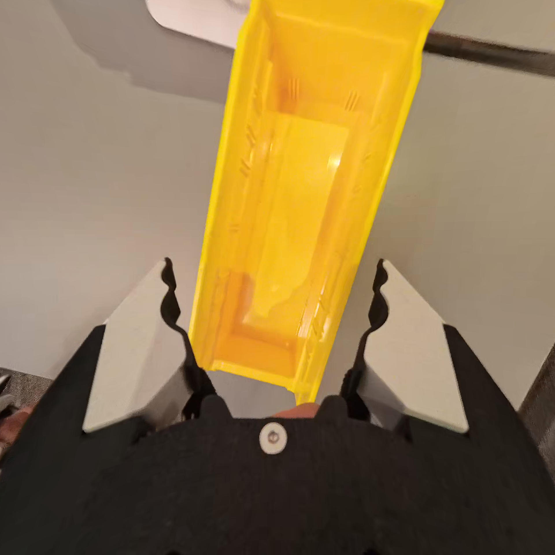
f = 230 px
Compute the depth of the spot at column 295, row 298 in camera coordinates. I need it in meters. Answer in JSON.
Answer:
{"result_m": 0.281}
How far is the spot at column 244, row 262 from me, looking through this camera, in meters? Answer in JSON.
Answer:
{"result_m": 0.266}
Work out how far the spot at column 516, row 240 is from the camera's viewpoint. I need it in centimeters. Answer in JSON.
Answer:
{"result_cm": 31.1}
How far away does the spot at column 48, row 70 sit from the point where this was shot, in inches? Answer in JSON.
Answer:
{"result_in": 12.1}
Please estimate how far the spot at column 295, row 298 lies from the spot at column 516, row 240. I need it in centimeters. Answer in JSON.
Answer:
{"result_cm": 30.9}
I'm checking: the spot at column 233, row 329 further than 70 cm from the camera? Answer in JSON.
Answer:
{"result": false}
